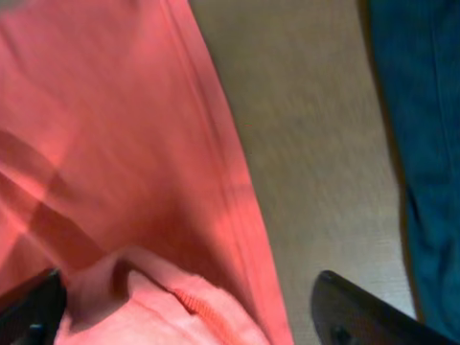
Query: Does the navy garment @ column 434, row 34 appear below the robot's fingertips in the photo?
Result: no
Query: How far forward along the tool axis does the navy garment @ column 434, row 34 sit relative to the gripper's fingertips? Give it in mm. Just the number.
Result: 100
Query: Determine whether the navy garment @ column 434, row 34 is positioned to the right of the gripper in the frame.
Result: yes
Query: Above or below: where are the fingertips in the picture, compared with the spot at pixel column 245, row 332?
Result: above
